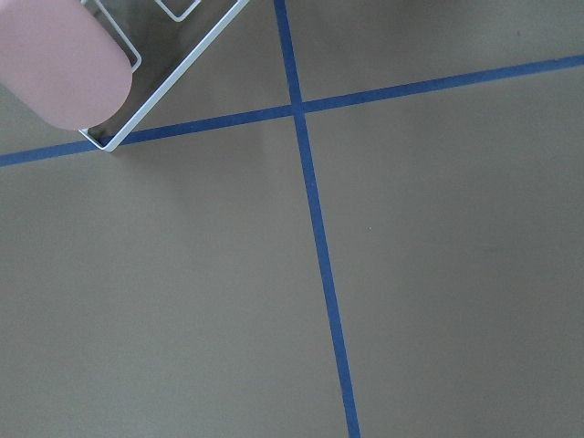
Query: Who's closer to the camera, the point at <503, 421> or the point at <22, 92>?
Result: The point at <22, 92>.
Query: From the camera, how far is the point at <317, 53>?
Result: 37.5 cm.
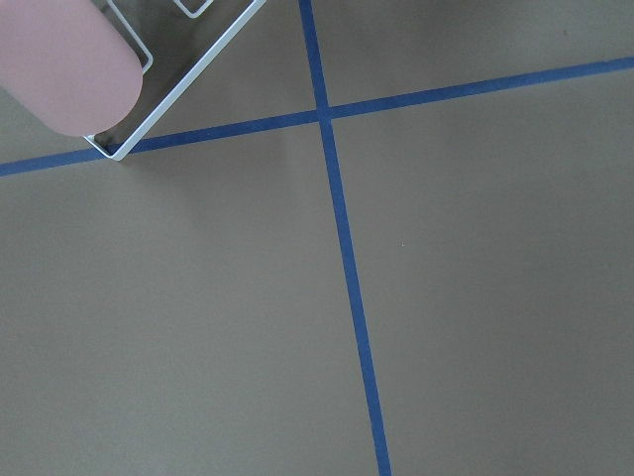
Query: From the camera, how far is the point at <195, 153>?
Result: 37.2 cm.
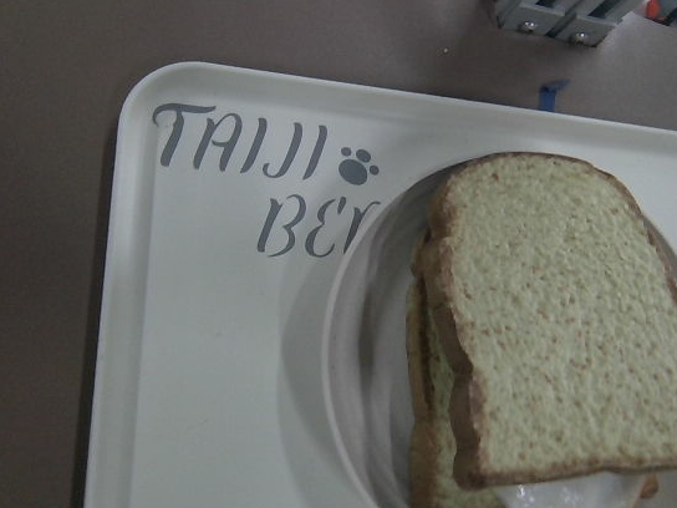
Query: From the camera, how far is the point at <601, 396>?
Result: 22.1 cm.
